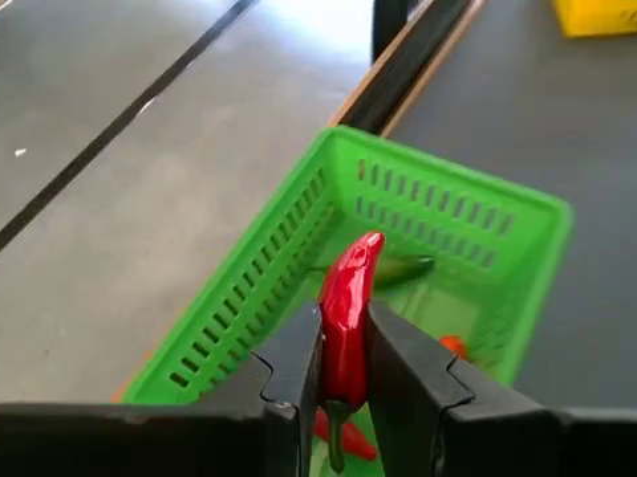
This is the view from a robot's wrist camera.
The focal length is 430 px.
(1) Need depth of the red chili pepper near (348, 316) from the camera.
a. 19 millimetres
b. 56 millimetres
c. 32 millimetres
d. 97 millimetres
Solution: d.
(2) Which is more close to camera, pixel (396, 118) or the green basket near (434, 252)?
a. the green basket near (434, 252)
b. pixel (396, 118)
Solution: a.
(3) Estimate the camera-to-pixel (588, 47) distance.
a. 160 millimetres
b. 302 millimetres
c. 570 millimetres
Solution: b.
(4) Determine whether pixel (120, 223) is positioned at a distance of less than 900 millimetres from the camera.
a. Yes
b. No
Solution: b.
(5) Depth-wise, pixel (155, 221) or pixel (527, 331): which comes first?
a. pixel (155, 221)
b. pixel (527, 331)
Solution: b.
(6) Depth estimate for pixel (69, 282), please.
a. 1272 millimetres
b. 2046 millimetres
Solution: a.
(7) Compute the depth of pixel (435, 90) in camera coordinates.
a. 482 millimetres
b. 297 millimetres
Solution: b.
